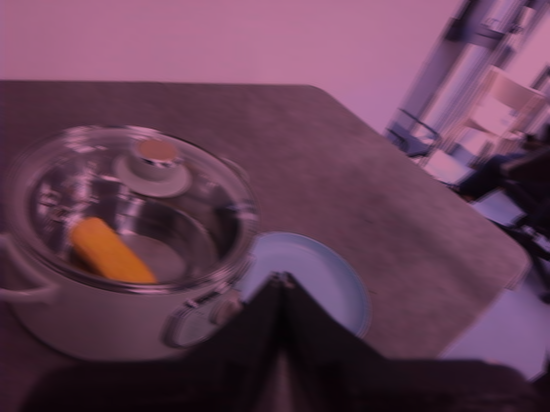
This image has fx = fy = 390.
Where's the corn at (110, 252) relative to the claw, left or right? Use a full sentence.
With the gripper as reference, the corn at (110, 252) sits to the left.
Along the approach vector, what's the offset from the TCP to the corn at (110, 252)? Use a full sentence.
Measured along the approach axis, the fingertips are short of the corn at (110, 252) by 23.7 centimetres.
